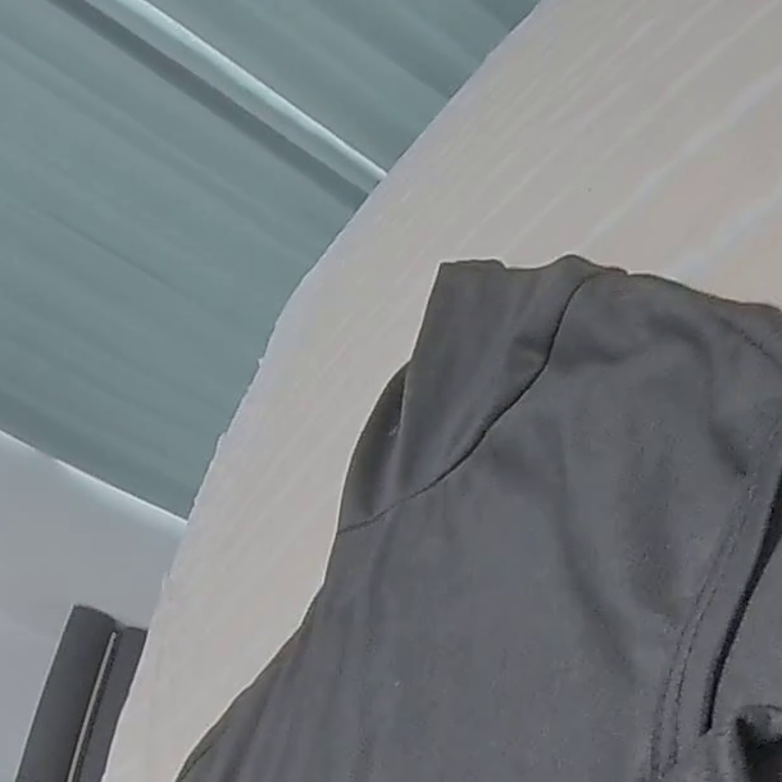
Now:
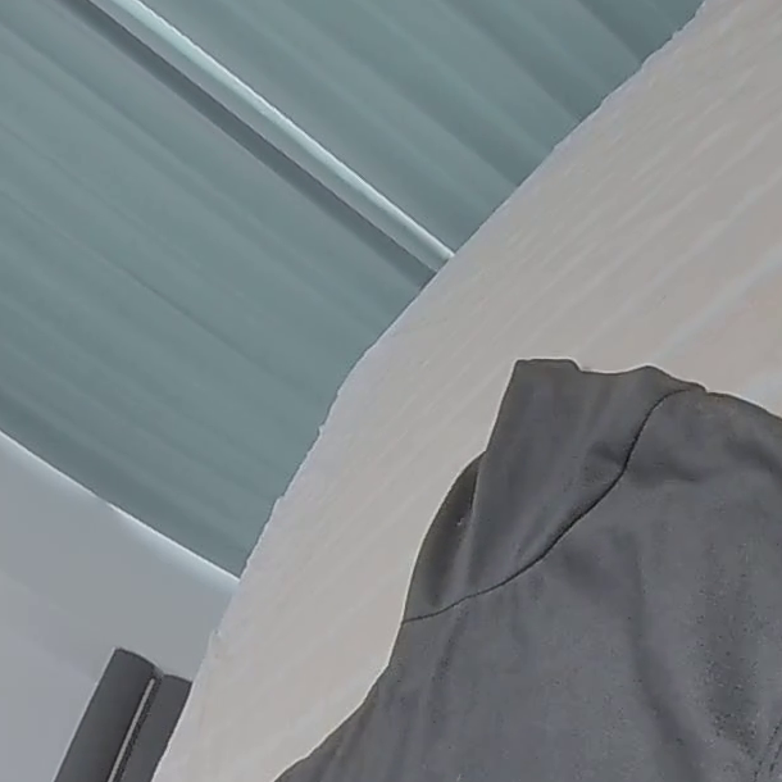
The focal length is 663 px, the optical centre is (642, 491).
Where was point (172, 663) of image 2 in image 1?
[130, 614]
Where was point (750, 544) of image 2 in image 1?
[670, 417]
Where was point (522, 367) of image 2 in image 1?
[447, 269]
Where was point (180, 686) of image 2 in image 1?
[137, 635]
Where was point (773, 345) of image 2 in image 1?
[696, 224]
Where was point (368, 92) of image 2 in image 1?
[291, 12]
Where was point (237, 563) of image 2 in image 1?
[184, 504]
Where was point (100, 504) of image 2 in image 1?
[45, 461]
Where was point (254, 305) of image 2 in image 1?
[185, 241]
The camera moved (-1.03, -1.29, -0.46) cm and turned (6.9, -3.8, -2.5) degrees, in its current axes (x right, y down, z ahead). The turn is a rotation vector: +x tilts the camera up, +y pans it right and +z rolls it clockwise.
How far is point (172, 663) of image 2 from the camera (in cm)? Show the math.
In image 1: (130, 614)
Lens distortion: too large to triangulate
Depth by eye ≈ 197.8 cm
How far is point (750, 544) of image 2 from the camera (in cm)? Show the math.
In image 1: (670, 417)
Lens distortion: small
Without the rotation = (670, 417) rotated by (-6.9, 3.8, 2.5) degrees = (715, 499)
Parallax in y = 499 - 544 = -45 px
Pixels from centre = 499 - 491 = 8 px
Depth = (focal length · move down - pixels from centre · move ahead) / parallax = (663 · (-1.29) - 8 · (-0.46)) / (-45) = (-855.27 - (-3.68)) / (-45) = -851.59 / (-45) = 18.9 cm
